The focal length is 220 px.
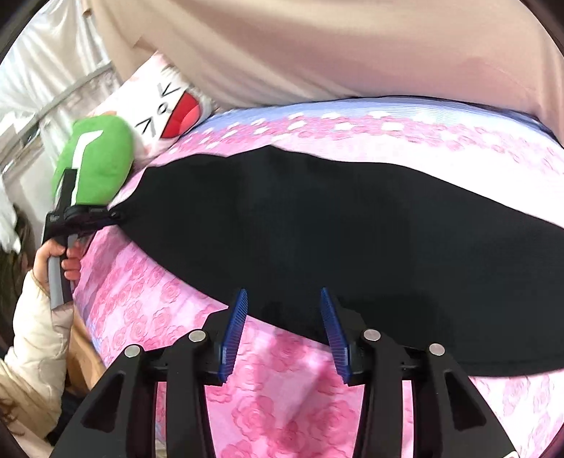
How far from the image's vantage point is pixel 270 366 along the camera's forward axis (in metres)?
0.14

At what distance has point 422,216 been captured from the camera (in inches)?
6.86

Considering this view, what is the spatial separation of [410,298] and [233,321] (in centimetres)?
12.4

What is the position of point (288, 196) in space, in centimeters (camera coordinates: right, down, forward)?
(0.7, -3.7, 25.0)

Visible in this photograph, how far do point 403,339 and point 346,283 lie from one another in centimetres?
6.2

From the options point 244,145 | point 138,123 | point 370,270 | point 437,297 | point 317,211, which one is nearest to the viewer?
point 437,297

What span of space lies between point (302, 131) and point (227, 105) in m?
0.42

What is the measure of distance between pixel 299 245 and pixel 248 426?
0.16m

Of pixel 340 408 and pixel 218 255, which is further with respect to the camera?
pixel 218 255

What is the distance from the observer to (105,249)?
343mm

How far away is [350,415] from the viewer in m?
0.10

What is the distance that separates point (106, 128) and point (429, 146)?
31.79 inches

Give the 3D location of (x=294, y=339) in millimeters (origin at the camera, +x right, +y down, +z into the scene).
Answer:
(9, 81, 151)

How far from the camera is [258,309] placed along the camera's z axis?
0.17 m

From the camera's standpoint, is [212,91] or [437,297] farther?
[212,91]

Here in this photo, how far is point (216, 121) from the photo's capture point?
26.51 inches

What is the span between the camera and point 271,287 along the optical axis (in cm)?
18.3

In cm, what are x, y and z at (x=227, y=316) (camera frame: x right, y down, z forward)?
(-2.4, 3.8, 9.1)

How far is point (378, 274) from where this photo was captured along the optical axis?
0.521 ft

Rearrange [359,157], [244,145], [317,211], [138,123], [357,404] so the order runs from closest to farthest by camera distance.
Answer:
[357,404]
[317,211]
[359,157]
[244,145]
[138,123]

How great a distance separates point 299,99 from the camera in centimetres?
52.6

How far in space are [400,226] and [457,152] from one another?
0.654ft

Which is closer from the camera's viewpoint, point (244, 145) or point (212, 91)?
point (244, 145)
